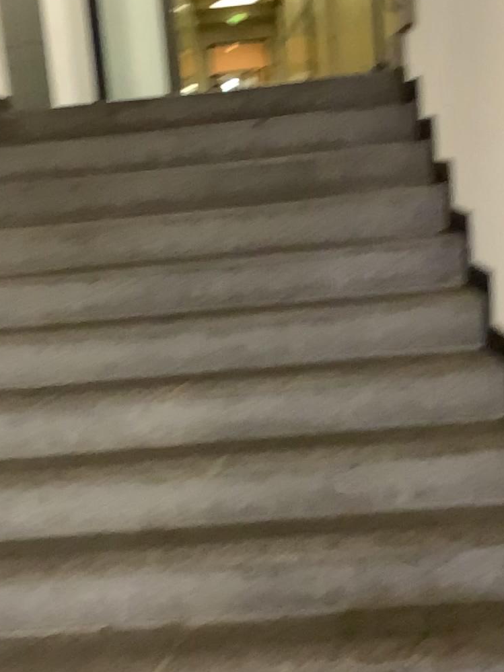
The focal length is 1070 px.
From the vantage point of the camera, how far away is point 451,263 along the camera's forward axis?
3762mm

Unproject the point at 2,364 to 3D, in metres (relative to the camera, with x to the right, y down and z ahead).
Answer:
(-0.84, 0.09, 3.56)

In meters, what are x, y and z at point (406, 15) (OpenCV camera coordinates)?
(0.62, -1.29, 4.43)

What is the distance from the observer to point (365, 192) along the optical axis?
4.24 meters

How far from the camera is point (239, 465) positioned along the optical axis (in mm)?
3156

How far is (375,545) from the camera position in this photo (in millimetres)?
2922

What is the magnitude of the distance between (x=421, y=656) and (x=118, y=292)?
1.80 m

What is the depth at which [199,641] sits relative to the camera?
2716 mm

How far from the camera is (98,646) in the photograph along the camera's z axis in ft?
8.82

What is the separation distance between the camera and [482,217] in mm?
3454

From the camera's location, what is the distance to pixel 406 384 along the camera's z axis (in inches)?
134

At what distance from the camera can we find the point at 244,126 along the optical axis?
4792mm

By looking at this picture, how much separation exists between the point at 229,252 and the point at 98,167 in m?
0.91

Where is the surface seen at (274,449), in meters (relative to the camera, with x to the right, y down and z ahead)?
(0.07, 0.34, 3.21)

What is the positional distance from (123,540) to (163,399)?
1.85ft
